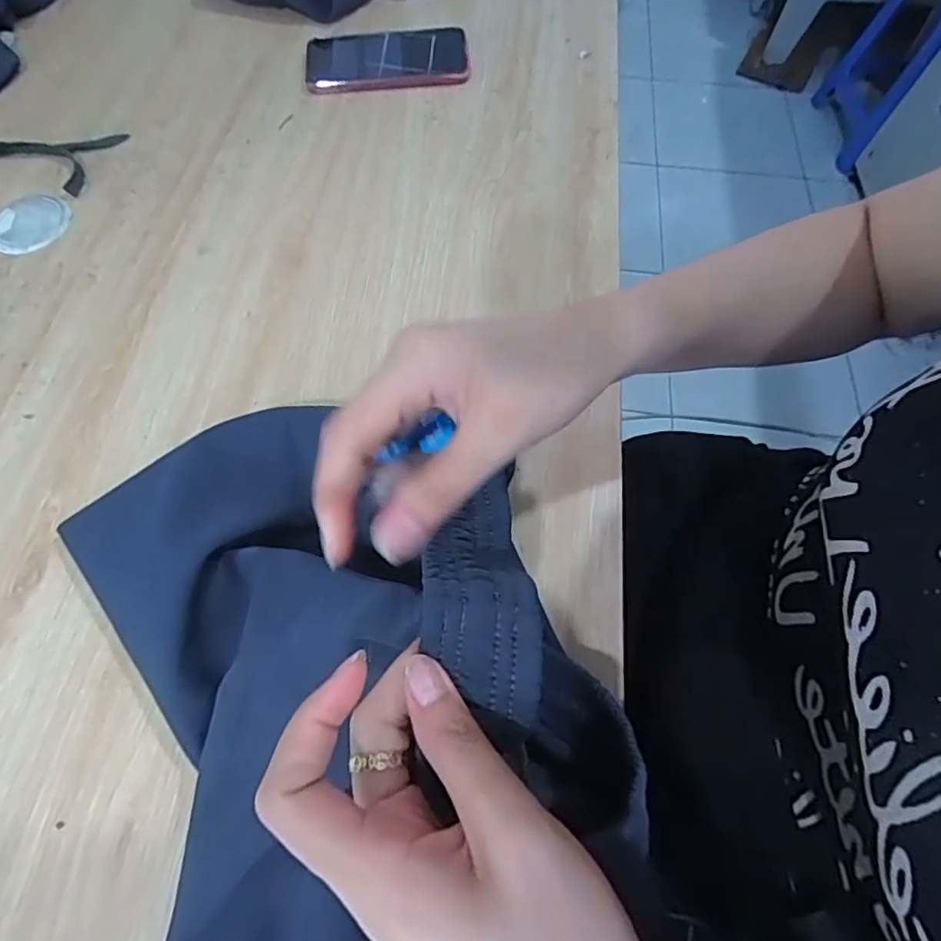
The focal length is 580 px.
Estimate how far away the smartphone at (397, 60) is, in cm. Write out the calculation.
Edges: (305, 66), (468, 55)
Physical size across the view ≈ 16.7 cm
Size in pixels = √((468 - 305)² + (66 - 55)²) = 163 px
Depth = focal length × physical size / size in pixels = 580 × 16.7 / 163 = 59.4 cm
